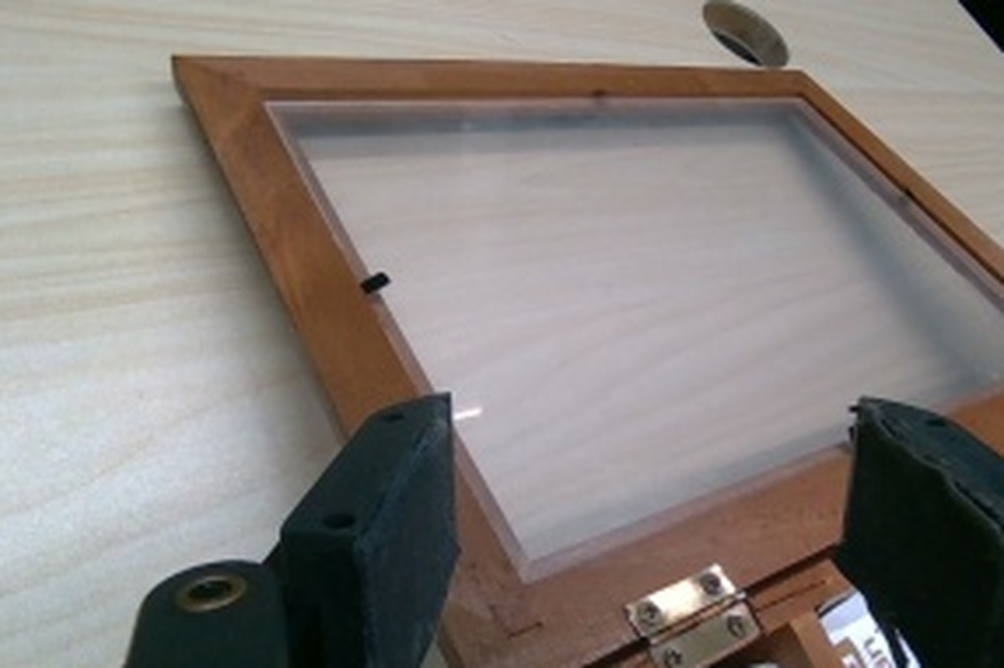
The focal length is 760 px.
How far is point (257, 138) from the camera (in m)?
0.193
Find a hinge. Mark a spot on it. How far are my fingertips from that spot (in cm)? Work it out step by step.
Where the fingertips would meet: pixel (655, 466), depth ≈ 11.4 cm
Hinge: pixel (690, 617), depth ≈ 14.1 cm
Forward = object depth − fingertip depth = 14.1 − 11.4 = 2.7 cm
Right of the fingertips ≈ 0.9 cm
Down from the fingertips ≈ 3.0 cm
Distance = √(forward² + right² + down²) = √(2.7² + 0.9² + 3.0²) = 4.1 cm
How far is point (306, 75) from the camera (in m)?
0.221
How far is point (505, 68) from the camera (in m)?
0.259
